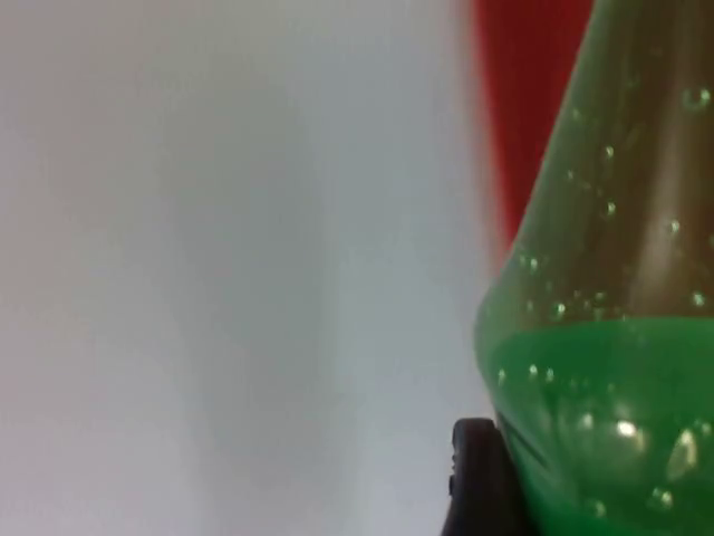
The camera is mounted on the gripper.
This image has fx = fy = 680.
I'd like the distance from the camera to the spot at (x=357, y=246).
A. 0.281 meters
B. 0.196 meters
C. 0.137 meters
A
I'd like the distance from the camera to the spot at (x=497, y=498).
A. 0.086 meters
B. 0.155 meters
A
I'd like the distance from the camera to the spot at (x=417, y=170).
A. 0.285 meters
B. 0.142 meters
A
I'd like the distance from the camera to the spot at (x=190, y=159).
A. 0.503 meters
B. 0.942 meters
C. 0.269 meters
C
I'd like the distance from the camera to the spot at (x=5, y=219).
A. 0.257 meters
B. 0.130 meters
A
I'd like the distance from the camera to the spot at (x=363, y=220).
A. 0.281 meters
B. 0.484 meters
A
